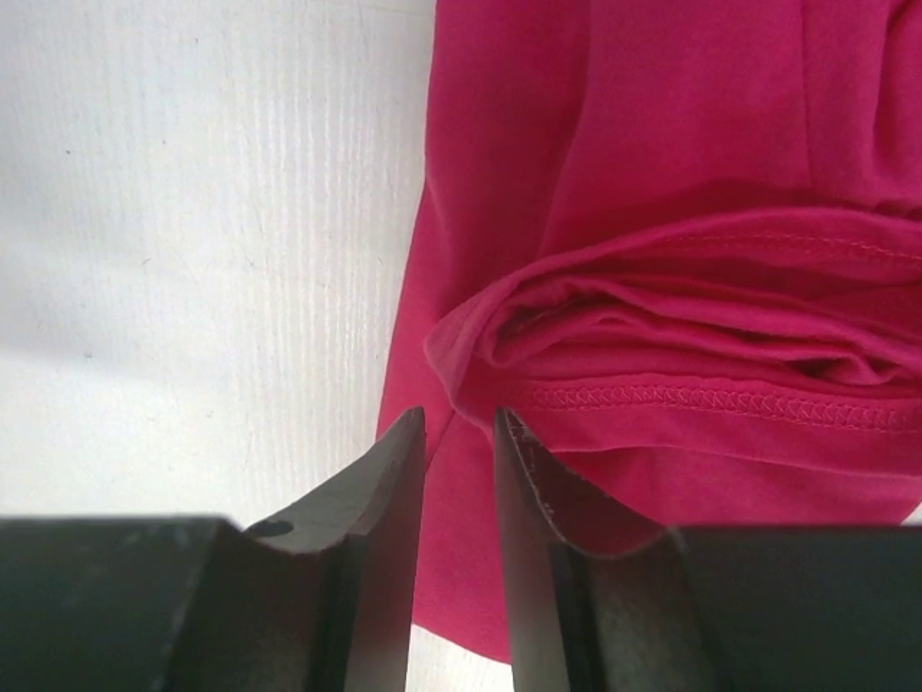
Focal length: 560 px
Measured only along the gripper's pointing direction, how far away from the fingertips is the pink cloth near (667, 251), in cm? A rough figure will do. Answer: ~3 centimetres
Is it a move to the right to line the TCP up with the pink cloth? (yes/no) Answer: yes
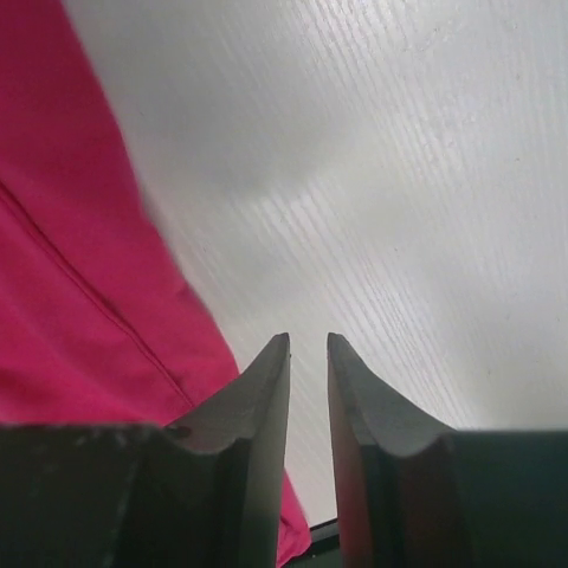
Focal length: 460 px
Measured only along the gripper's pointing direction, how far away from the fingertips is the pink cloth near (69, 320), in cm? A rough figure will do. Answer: ~3 centimetres
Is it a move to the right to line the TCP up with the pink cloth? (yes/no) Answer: no
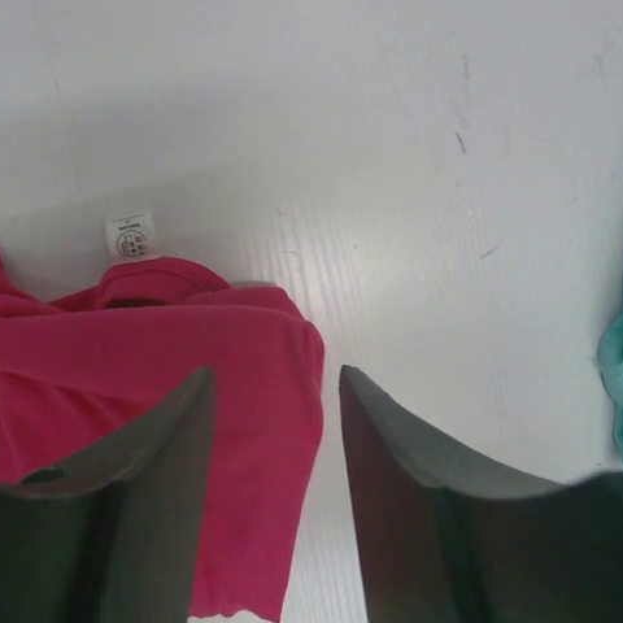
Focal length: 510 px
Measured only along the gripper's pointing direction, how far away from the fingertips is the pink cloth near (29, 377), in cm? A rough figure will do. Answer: ~4 centimetres
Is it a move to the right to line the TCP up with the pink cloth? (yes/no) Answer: no
